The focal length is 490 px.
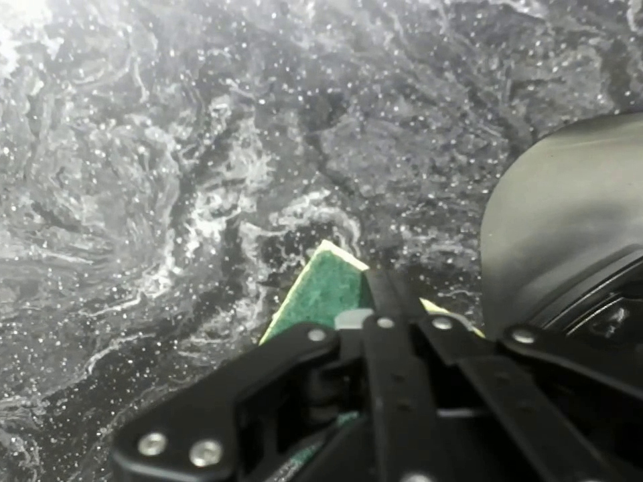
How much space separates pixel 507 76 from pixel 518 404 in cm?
11.2

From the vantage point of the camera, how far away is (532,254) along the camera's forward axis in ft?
1.061

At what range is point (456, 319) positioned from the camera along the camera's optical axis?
5.23 inches

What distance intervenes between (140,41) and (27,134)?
0.055 meters

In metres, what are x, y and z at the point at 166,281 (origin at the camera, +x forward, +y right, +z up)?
(0.188, -0.060, -0.016)

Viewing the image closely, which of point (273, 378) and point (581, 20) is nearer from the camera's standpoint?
point (273, 378)

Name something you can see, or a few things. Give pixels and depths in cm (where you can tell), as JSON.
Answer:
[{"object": "steel sink", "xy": [602, 175], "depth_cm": 30.7}, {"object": "dark veined counter", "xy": [73, 168], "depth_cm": 17.8}, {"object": "sponge", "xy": [321, 288]}]

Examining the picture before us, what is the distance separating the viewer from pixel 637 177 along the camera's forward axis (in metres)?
0.306

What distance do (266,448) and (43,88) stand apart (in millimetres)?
147

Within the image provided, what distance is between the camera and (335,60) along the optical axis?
0.163m

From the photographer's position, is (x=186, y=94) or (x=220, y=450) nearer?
(x=220, y=450)

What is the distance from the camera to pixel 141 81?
0.549ft

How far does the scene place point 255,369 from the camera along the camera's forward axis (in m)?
0.105

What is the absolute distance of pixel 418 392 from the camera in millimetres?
94

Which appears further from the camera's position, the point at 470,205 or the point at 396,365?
the point at 470,205

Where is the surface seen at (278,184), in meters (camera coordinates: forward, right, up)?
(0.175, -0.016, 0.020)

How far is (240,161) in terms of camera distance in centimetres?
17.4

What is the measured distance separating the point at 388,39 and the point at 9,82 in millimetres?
133
